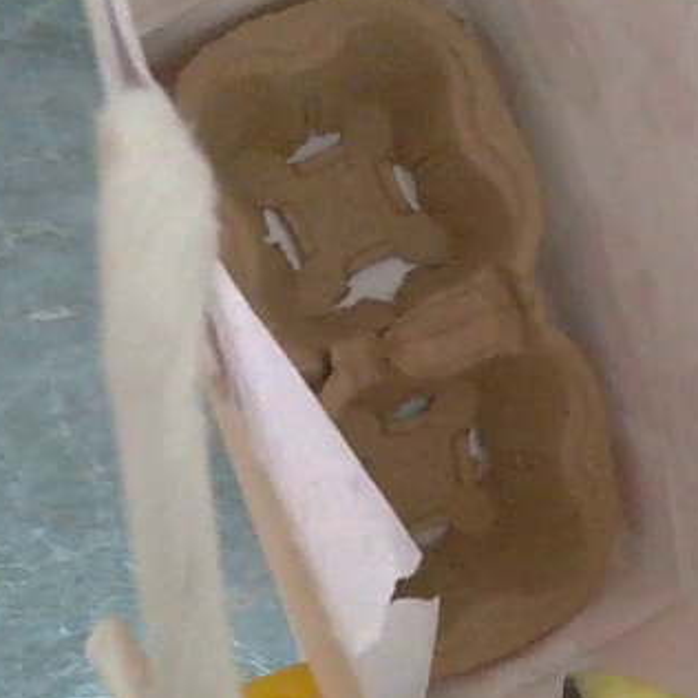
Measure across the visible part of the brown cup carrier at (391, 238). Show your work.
Real size ~ 20.0 cm
Opposite edges: (283, 10), (569, 615)
Size in pixels = sqrt((569 - 283)**2 + (615 - 10)**2) = 669 px
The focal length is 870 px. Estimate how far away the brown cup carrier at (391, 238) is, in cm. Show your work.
Depth = focal length * real size / size in pixels = 870 * 20.0 / 669 = 26.0 cm
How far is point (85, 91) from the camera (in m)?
0.28
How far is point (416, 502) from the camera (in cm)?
28.6
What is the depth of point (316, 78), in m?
0.25
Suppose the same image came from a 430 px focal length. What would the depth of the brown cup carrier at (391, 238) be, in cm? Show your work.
Depth = focal length * real size / size in pixels = 430 * 20.0 / 669 = 12.9 cm
